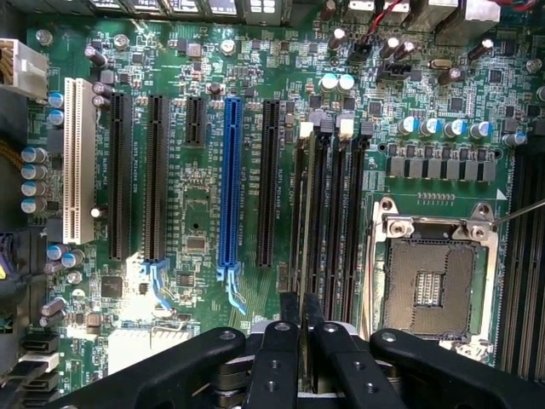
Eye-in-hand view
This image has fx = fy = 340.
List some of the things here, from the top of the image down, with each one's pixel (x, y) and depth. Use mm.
1. white plastic connector: [29, 78]; 166 mm
2. white plastic connector: [80, 113]; 168 mm
3. white plastic connector: [347, 125]; 167 mm
4. white plastic connector: [306, 128]; 166 mm
5. green computer motherboard: [354, 146]; 180 mm
6. white plastic connector: [52, 360]; 185 mm

